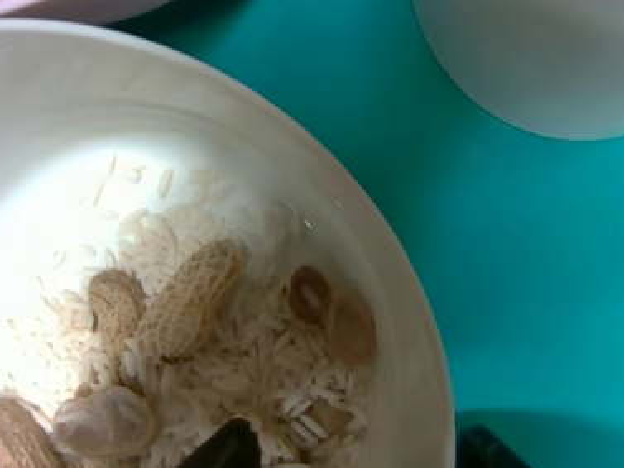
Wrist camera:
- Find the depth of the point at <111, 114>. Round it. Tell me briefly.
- The camera is separated from the point at <111, 114> by 0.11 metres.
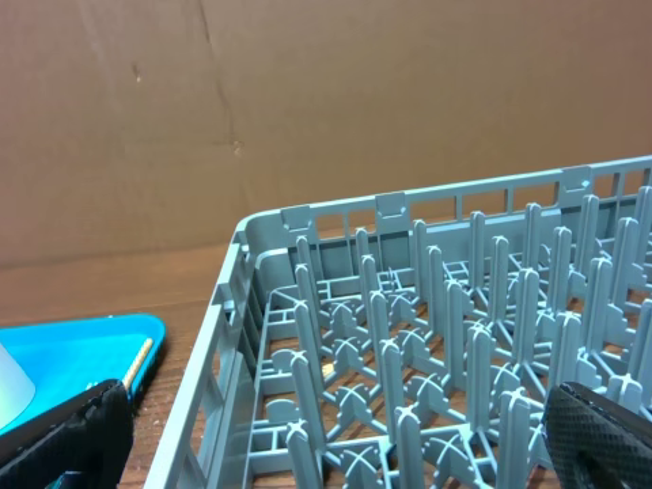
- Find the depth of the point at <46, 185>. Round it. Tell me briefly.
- The camera is separated from the point at <46, 185> by 0.62 metres.
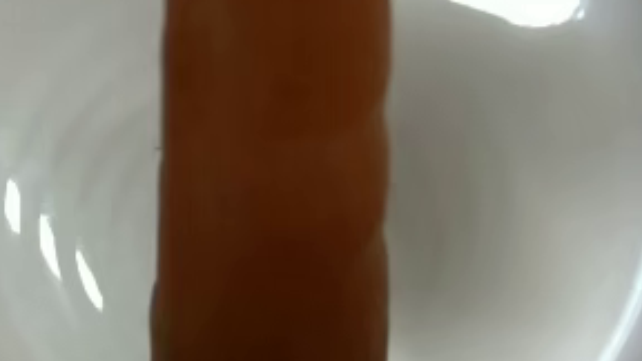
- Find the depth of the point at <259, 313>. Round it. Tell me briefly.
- The camera is separated from the point at <259, 313> by 0.07 metres.
